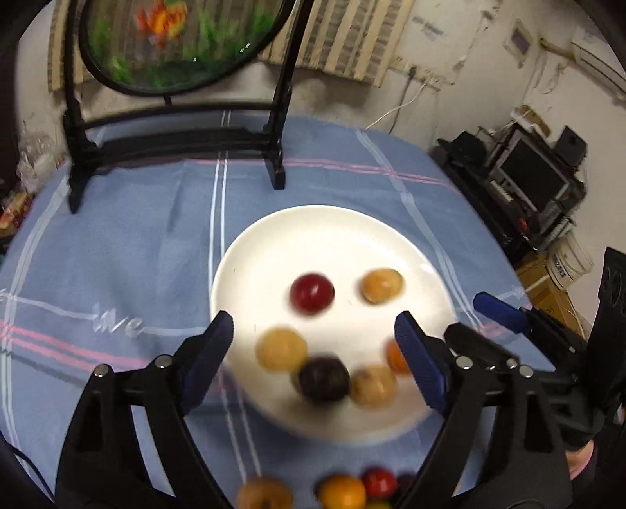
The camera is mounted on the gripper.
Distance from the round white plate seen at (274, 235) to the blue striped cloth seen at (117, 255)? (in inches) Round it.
7 inches
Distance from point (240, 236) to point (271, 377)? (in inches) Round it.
5 inches
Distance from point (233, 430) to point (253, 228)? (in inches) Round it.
8 inches
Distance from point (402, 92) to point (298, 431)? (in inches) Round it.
49 inches
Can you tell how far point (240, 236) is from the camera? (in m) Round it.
0.23 meters
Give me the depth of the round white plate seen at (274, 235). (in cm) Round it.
25 centimeters
